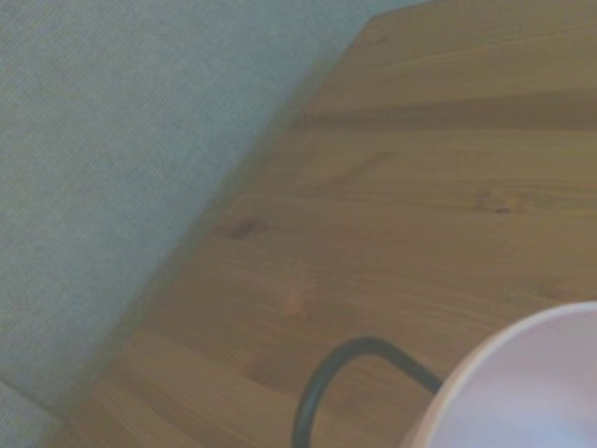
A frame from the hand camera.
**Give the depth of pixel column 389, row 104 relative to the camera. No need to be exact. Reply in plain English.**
Looking through the camera, pixel column 389, row 104 is about 20 inches away.

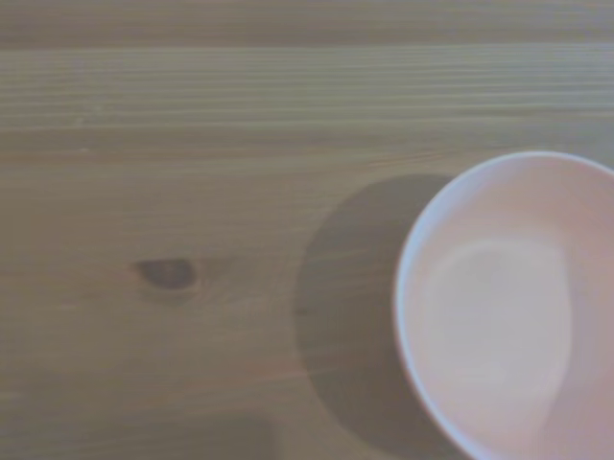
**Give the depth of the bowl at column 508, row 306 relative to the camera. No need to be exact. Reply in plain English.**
Looking through the camera, the bowl at column 508, row 306 is about 11 inches away.

